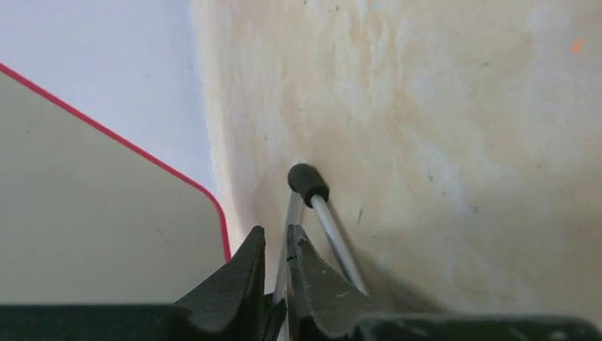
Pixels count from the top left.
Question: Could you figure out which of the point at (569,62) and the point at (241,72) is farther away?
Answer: The point at (241,72)

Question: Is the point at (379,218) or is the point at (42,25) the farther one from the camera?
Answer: The point at (42,25)

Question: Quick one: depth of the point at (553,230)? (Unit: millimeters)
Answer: Roughly 69 millimeters

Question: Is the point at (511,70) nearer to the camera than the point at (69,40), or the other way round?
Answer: The point at (511,70)

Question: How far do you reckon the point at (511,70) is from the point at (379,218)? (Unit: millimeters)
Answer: Roughly 59 millimeters

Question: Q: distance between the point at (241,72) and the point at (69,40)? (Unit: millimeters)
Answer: Roughly 321 millimeters

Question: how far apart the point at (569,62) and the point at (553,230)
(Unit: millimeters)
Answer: Roughly 27 millimeters

